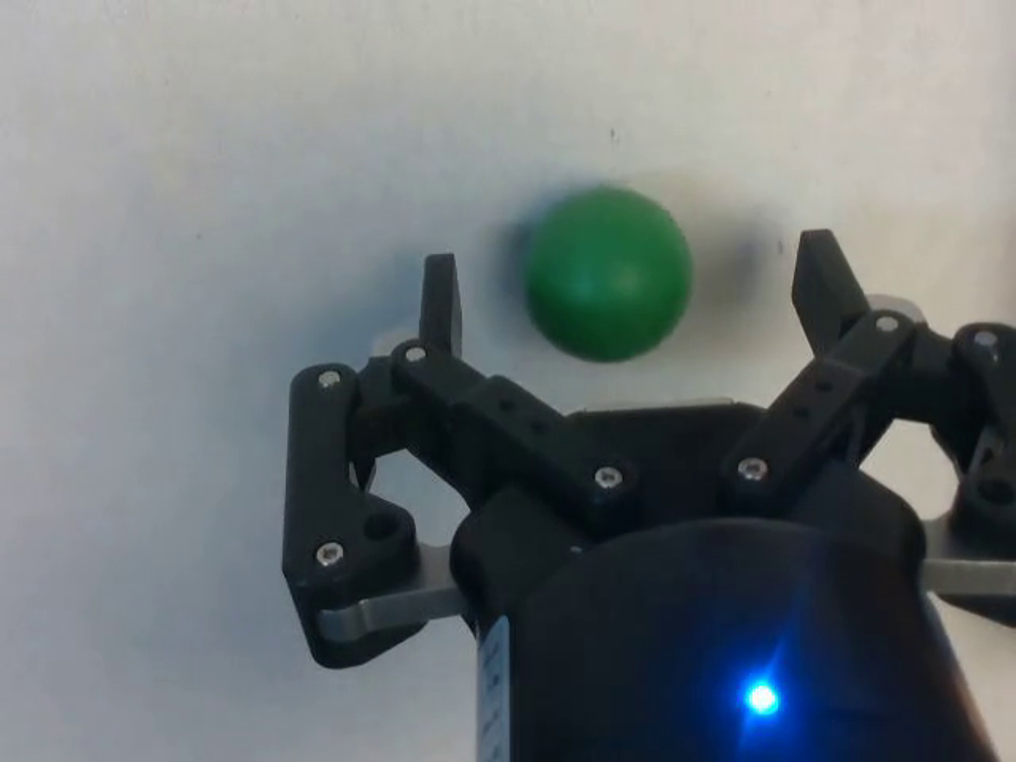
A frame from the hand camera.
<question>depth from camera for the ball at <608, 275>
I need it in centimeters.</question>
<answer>22.4</answer>
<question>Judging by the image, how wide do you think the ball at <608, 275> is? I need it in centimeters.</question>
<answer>4.1</answer>
